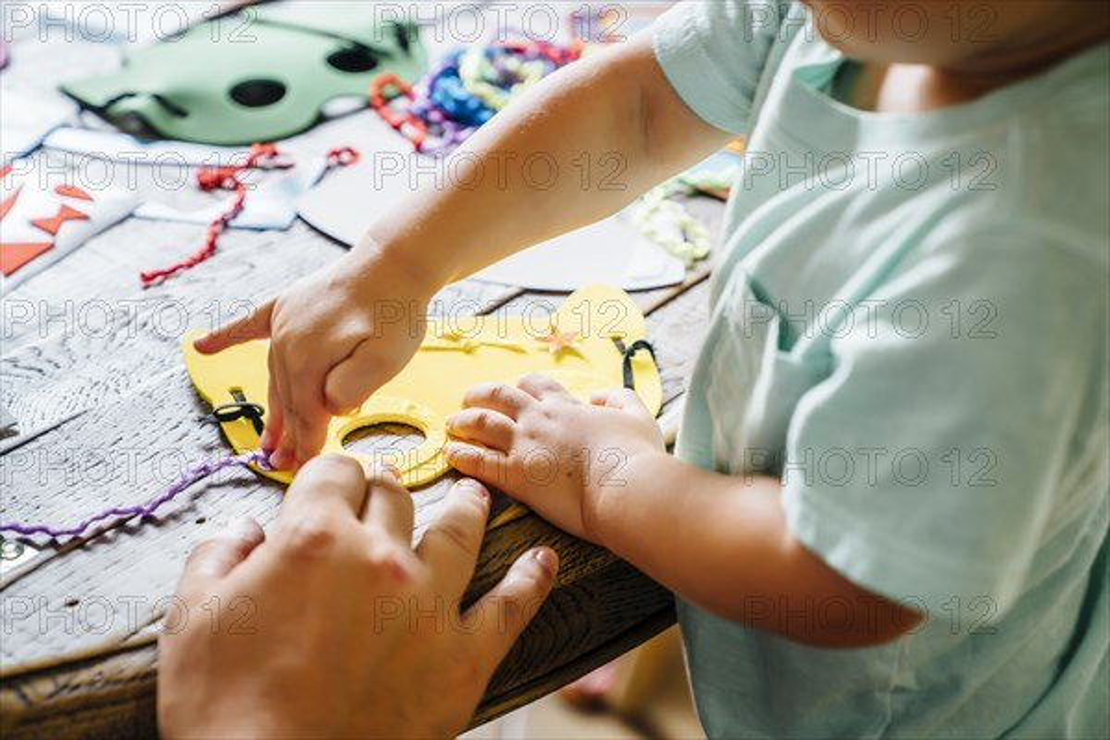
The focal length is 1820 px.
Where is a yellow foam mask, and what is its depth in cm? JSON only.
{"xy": [450, 370], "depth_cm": 66.8}
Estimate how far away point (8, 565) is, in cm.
57.6
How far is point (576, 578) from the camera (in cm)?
60.1
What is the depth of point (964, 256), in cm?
52.4
